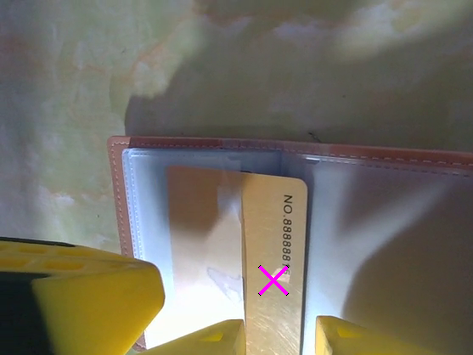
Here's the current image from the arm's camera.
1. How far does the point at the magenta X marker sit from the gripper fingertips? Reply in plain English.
0.7 in away.
